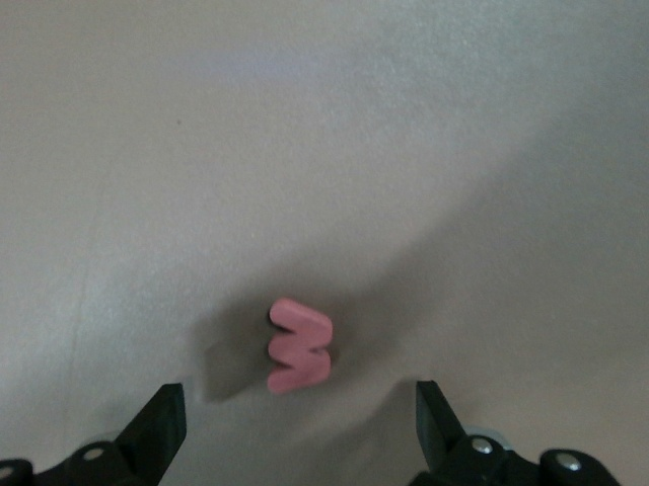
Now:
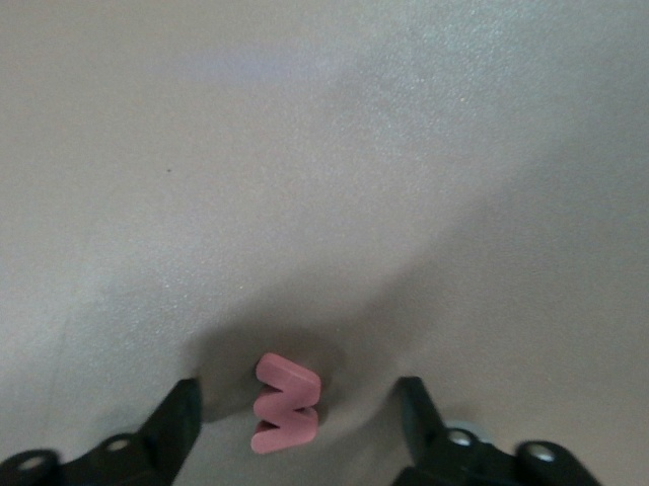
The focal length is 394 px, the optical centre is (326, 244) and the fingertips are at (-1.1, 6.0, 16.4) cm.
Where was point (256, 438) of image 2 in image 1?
[271, 379]
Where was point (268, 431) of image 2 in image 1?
[283, 372]
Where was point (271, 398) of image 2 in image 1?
[285, 339]
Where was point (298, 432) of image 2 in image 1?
[312, 372]
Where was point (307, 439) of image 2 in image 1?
[321, 379]
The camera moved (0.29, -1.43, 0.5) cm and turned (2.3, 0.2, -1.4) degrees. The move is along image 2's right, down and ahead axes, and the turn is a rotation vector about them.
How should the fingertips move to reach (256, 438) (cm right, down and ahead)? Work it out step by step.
Match in image 1: (271, 379)
Lens distortion: small
Without the rotation = (271, 379) rotated by (-2.3, -0.2, 1.4) degrees = (265, 396)
Parallax in y = 396 − 438 = -42 px
Pixels from centre = 396 − 244 = 152 px
Depth = (focal length × move down − pixels from centre × move ahead) ÷ parallax = (394 × (-1.43) − 152 × 0.5) ÷ (-42) = (-563.42 − 76) ÷ (-42) = -639.42 ÷ (-42) = 15.2 cm
Right of the camera ≈ -2.8 cm
Down from the camera ≈ 7.6 cm
Offset = (right, down, depth) − fingertips = (-2.8, 7.6, 15.2) − (-1.1, 6.0, 16.4) = (-1.7, 1.6, -1.2) cm
Is that point where the fingertips would close? maybe
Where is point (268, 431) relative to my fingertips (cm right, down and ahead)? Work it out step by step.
Match in image 1: (283, 372)
Lens distortion: small
Without the rotation = (283, 372) rotated by (-2.3, -0.2, 1.4) degrees = (278, 389)
Parallax in y = 389 − 431 = -42 px
Pixels from centre = 389 − 244 = 145 px
Depth = (focal length × move down − pixels from centre × move ahead) ÷ parallax = (394 × (-1.43) − 145 × 0.5) ÷ (-42) = (-563.42 − 72.5) ÷ (-42) = -635.92 ÷ (-42) = 15.1 cm
Right of the camera ≈ -2.3 cm
Down from the camera ≈ 7.3 cm
Offset = (right, down, depth) − fingertips = (-2.3, 7.3, 15.1) − (-1.1, 6.0, 16.4) = (-1.2, 1.3, -1.3) cm
Is that point where the fingertips would close? maybe
